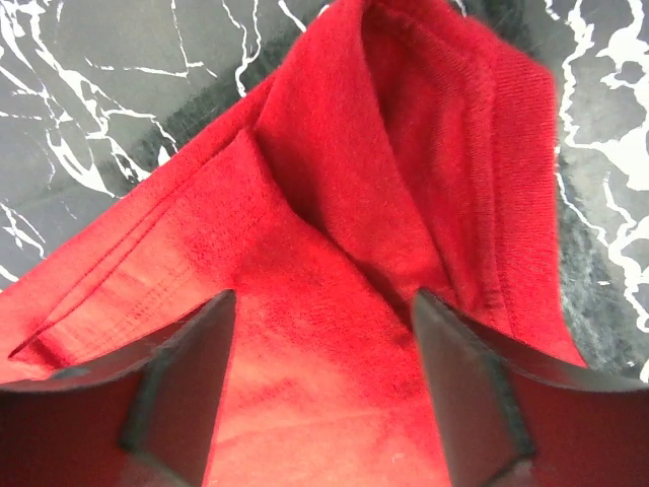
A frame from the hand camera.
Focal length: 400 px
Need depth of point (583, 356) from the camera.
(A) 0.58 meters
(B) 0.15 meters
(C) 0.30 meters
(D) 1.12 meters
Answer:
B
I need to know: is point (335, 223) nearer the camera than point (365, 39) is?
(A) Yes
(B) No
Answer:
B
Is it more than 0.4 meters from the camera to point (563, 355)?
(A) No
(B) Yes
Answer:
A
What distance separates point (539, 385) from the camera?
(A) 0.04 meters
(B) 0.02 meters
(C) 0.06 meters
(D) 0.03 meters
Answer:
C
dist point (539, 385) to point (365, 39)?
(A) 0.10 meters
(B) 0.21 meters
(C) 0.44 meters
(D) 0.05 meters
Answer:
A
